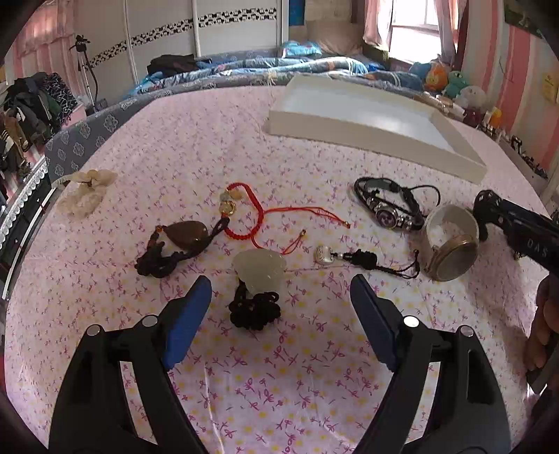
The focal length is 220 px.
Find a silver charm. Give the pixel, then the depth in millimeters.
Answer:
[324,253], 150 millimeters

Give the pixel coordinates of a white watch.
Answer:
[450, 240]

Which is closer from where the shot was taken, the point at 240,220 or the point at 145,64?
the point at 240,220

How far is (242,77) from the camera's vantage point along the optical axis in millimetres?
639

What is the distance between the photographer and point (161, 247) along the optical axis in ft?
0.461

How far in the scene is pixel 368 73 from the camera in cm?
81.0

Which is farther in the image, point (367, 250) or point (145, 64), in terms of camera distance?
point (145, 64)

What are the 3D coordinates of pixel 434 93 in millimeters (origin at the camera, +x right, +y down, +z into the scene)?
(946, -791, 886)

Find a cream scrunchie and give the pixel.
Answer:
(85, 192)

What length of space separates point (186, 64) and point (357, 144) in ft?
7.332

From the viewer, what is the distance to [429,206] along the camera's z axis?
0.616 ft

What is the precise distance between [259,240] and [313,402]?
0.117 meters

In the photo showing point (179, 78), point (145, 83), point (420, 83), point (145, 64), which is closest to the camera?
point (420, 83)

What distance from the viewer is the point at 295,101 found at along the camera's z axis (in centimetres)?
34.5

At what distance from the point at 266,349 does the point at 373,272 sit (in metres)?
0.089

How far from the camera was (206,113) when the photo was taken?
12.50 inches

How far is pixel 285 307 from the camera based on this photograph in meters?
0.127

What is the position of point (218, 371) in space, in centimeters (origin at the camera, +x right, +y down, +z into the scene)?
(-3.5, 8.4, 9.9)

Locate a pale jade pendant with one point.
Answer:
(260, 270)

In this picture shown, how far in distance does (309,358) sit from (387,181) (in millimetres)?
185

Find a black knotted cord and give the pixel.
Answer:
[254, 308]

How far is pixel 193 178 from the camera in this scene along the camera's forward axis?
0.203 metres

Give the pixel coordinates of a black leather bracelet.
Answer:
[391,206]
